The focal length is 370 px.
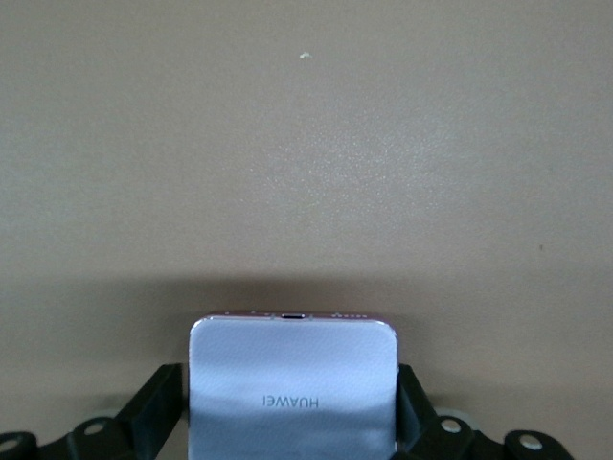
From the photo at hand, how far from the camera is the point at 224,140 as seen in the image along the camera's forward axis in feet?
0.472

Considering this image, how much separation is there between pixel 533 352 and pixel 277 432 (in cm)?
10.3

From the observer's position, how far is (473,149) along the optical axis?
0.145 meters

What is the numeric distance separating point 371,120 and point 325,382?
98 mm

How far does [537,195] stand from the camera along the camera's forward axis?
14.5cm

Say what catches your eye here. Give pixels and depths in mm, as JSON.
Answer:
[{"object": "pale-lilac phone", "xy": [293, 359], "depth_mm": 125}]

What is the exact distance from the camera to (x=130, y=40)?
14.4 centimetres

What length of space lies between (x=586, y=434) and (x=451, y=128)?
0.130 m

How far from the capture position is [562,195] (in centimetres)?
14.5

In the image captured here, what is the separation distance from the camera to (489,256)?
0.145 metres

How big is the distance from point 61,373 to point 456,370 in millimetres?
154

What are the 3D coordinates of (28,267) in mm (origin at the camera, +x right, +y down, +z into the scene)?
(-109, 13, 143)

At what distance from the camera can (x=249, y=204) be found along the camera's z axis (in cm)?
14.4

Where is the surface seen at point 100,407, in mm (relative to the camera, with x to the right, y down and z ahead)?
(-81, 67, 143)

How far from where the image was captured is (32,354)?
143 mm
